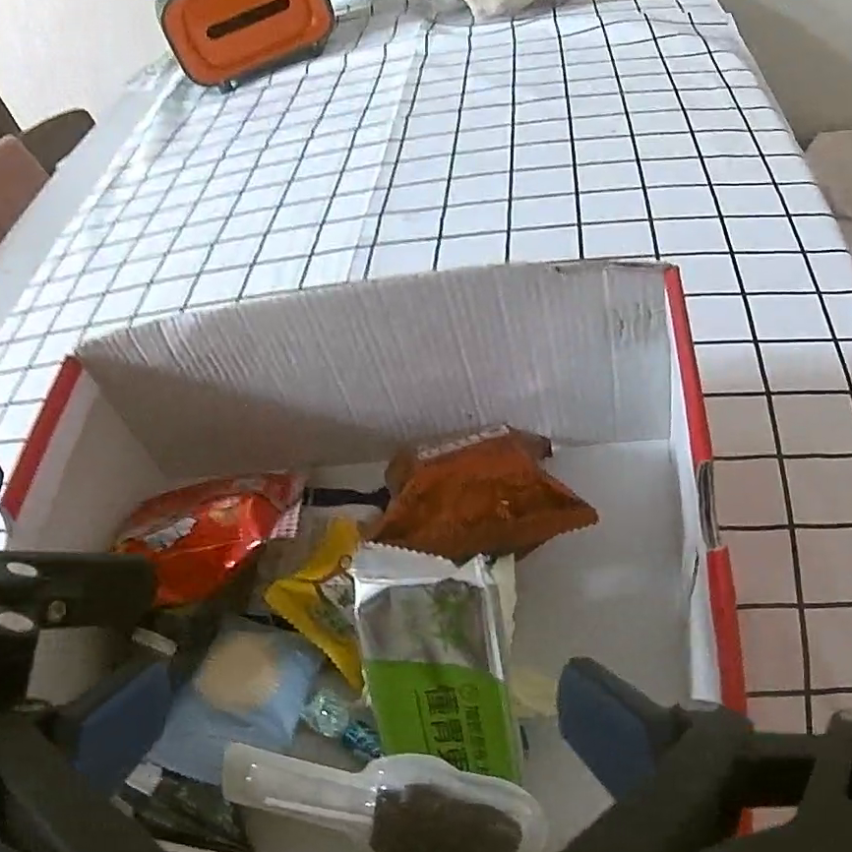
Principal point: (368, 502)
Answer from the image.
1. Using a camera-centered coordinate system with x forward, y left, z up, where is the green packet, in m?
(0.236, -0.022, -0.043)
